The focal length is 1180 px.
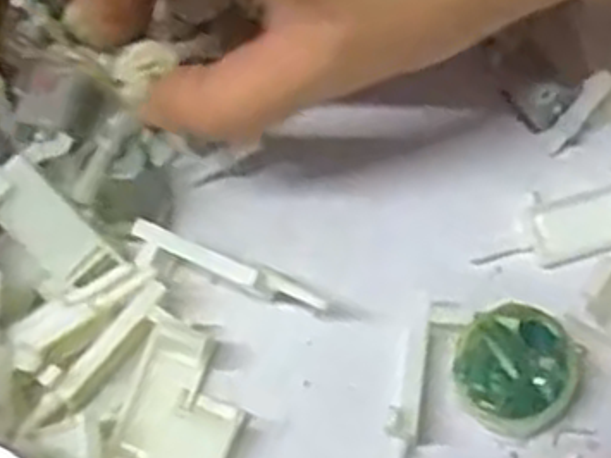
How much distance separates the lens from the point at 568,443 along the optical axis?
324 millimetres

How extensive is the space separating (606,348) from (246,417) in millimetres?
104

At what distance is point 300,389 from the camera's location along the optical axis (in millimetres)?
338

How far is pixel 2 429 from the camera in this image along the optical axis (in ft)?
1.05

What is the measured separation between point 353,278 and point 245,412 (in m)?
0.05

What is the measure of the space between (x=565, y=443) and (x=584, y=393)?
0.051 ft

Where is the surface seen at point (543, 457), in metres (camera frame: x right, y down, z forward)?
(0.066, 0.063, 0.323)

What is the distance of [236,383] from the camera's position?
0.34 meters

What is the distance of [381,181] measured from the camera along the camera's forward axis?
14.15 inches

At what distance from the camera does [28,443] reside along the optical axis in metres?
0.32

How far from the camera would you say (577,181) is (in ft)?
1.14

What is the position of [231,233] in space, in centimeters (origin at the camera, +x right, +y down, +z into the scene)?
(-2.2, 0.1, 35.4)

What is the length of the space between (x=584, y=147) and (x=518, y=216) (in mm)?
30

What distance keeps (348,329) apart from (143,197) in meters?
0.07

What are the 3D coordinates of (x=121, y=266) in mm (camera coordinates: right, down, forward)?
(-51, 10, 335)

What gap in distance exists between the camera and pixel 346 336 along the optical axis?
1.122 feet

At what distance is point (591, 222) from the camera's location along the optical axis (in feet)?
1.12

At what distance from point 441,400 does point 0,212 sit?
0.434 feet
